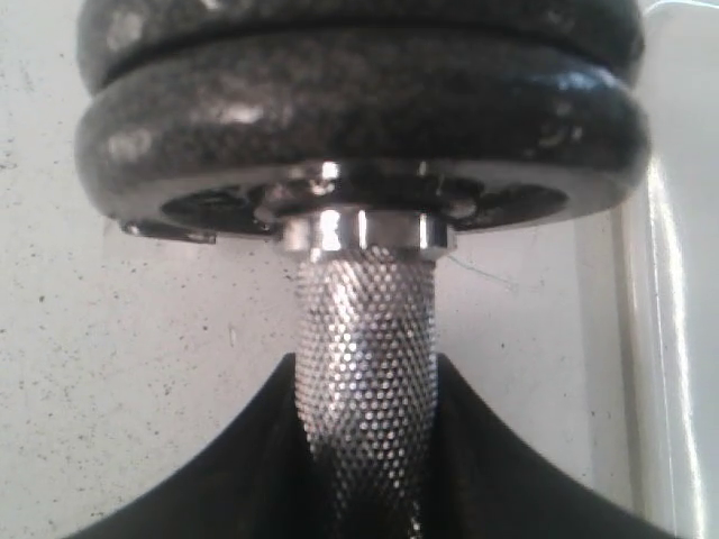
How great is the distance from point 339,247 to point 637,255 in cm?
15.5

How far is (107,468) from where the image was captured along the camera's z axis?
11.9cm

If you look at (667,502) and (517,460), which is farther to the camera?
(667,502)

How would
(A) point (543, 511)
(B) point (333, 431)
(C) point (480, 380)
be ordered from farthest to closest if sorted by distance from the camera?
(C) point (480, 380)
(B) point (333, 431)
(A) point (543, 511)

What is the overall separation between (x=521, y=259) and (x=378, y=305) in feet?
0.35

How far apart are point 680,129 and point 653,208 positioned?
3.8 centimetres

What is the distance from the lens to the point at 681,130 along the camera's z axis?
0.710ft

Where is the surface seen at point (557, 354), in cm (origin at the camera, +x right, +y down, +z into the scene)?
(6.3, 3.5, 17.6)

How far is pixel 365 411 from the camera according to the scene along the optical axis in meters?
0.08

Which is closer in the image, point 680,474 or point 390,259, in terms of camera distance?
point 390,259

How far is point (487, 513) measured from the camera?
0.198 ft

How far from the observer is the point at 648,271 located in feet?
0.65

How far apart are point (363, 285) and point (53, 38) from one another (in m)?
0.10

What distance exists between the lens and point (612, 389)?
0.597 ft

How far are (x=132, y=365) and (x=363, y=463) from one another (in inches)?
2.67

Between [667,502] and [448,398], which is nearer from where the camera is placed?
[448,398]

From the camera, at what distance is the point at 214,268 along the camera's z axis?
0.440 ft

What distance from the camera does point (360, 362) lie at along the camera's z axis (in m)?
0.08

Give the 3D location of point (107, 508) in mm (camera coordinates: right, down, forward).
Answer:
(-53, 55, 117)

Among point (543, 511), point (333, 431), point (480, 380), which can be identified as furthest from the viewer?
point (480, 380)

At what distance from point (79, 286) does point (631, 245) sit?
17.4cm

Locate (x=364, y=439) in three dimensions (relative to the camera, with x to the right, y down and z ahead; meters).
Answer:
(0.001, 0.028, 0.079)

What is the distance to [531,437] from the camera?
0.17 meters
